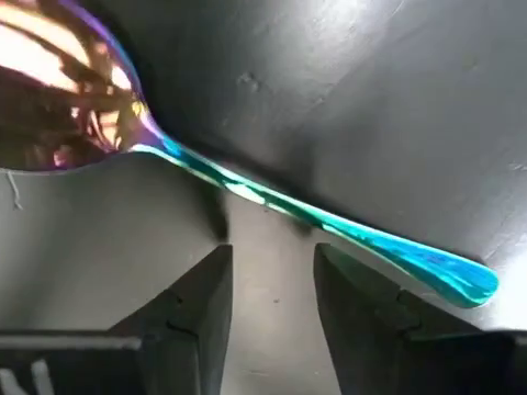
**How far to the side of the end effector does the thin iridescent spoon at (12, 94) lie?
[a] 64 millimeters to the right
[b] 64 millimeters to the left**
b

